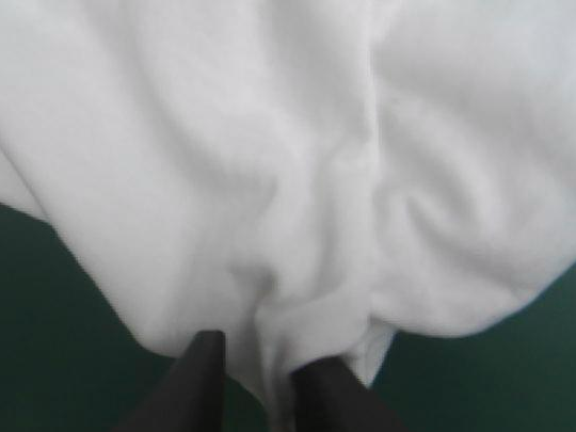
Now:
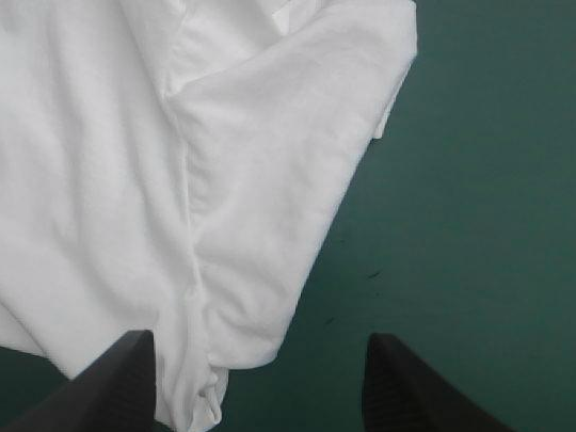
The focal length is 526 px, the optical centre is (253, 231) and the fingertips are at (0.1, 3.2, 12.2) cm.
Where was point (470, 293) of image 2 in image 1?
out of view
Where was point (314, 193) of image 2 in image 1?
out of view
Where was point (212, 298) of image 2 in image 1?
[400, 174]
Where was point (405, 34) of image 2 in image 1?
out of view
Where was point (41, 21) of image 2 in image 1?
out of view
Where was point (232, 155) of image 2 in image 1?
out of view
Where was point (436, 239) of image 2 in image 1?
out of view
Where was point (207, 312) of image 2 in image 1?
[384, 201]
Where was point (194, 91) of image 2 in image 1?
out of view
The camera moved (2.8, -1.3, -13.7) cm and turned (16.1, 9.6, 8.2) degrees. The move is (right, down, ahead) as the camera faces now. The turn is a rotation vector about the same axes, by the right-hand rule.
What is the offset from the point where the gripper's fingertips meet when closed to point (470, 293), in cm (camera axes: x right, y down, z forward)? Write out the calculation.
Same point in image 1: out of view, so can't triangulate
Depth ≈ 26.2 cm
Right of the camera = (x - centre x) × depth / focal length = (470 - 253) × 26.2 / 526 = 10.8 cm
Down from the camera = (y - centre y) × depth / focal length = (293 - 231) × 26.2 / 526 = 3.1 cm
Offset = (right, down, depth) - fingertips = (10.8, 3.1, 26.2) - (0.1, 3.2, 12.2) = (10.7, -0.1, 14.0) cm
Is that point where the fingertips would close? no
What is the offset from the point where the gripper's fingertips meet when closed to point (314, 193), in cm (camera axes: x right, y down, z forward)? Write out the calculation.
Same point in image 1: out of view, so can't triangulate
Depth ≈ 24.0 cm
Right of the camera = (x - centre x) × depth / focal length = (314 - 253) × 24.0 / 526 = 2.8 cm
Down from the camera = (y - centre y) × depth / focal length = (193 - 231) × 24.0 / 526 = -1.7 cm
Offset = (right, down, depth) - fingertips = (2.8, -1.7, 24.0) - (0.1, 3.2, 12.2) = (2.7, -4.9, 11.8) cm
Is that point where the fingertips would close? no
